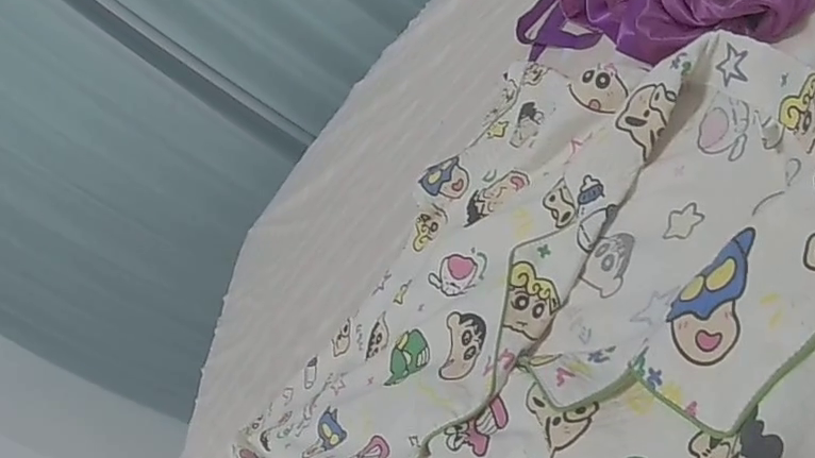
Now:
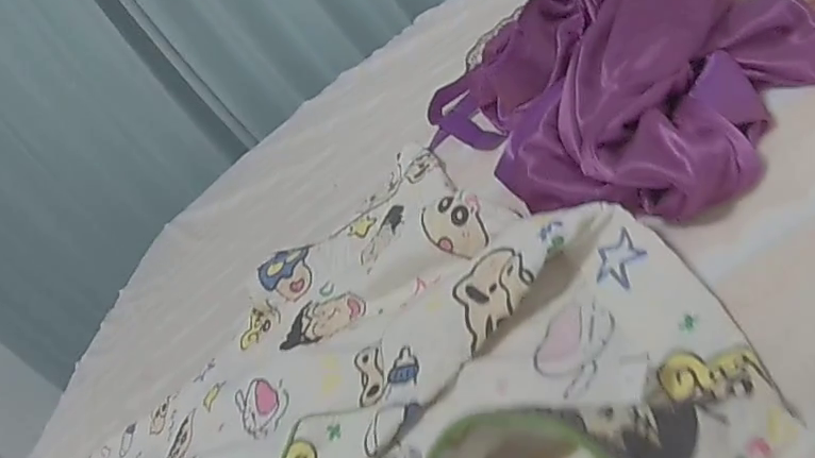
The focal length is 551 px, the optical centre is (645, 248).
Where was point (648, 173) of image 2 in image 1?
[750, 3]
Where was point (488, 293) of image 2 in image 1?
[644, 117]
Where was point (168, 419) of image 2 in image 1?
[354, 334]
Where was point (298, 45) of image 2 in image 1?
[329, 37]
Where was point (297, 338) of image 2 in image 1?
[475, 216]
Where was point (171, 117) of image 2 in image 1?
[227, 134]
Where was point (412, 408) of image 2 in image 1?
[610, 209]
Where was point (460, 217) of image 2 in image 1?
[603, 81]
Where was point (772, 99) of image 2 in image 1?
out of view
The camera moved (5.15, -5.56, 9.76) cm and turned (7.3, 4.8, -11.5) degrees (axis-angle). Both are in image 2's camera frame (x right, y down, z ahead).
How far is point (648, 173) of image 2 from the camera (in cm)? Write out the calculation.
Match in image 1: (750, 3)
Lens distortion: too large to triangulate
Depth by eye ≈ 19.5 cm
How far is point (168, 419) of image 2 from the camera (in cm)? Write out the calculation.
Match in image 1: (354, 334)
Lens distortion: too large to triangulate
Depth by eye ≈ 32.9 cm
